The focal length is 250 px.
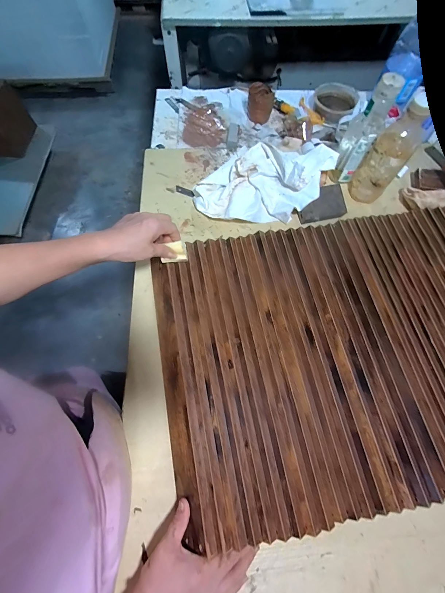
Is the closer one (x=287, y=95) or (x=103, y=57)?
(x=287, y=95)

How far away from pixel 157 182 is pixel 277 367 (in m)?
0.51

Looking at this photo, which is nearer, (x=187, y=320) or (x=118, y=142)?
(x=187, y=320)

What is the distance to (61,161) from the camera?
1869 mm

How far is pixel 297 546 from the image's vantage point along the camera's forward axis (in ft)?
1.21

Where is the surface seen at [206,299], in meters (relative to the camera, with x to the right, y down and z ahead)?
(-0.028, 0.006, 0.447)

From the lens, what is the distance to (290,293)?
0.45 meters

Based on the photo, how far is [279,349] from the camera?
412mm

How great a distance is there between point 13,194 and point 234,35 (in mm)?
1787

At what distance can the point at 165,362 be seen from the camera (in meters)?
0.43

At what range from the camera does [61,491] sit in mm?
209

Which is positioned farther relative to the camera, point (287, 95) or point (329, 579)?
point (287, 95)

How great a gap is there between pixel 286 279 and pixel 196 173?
36.7cm

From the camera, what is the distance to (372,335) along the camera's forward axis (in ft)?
1.40

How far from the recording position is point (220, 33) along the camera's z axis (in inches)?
37.96

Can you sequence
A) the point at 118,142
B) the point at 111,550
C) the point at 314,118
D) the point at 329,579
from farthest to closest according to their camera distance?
the point at 118,142, the point at 314,118, the point at 329,579, the point at 111,550

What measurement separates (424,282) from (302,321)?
0.24 metres

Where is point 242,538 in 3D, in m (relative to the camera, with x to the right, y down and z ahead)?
(0.026, 0.317, 0.327)

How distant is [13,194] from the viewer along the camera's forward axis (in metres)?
1.81

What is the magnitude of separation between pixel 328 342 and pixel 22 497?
16.16 inches

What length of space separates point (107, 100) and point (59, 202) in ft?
3.50

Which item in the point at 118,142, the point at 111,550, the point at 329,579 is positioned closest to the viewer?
the point at 111,550

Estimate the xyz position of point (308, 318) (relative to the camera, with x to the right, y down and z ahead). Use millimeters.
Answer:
(150, 38, 434)
